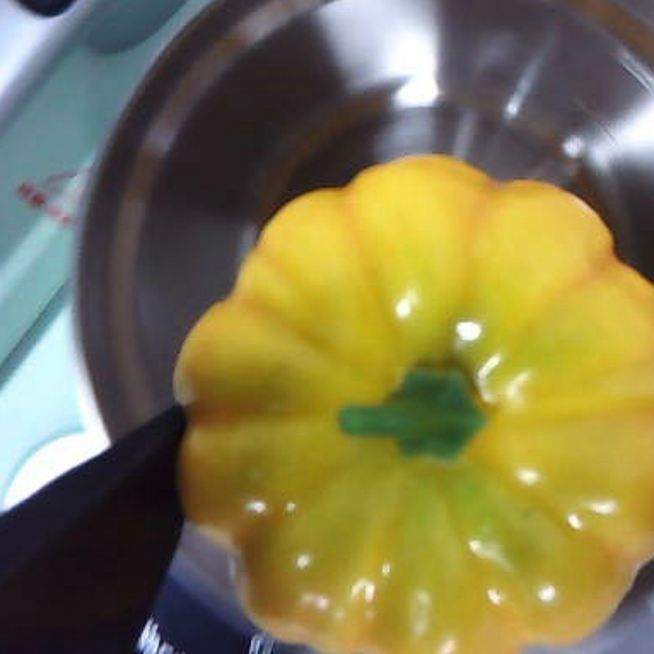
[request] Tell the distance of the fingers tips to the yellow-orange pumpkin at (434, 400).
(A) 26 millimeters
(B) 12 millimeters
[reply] (A)
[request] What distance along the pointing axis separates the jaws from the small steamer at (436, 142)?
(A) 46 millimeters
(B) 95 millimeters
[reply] (B)
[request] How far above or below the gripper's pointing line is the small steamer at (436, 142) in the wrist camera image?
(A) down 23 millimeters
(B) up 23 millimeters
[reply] (B)
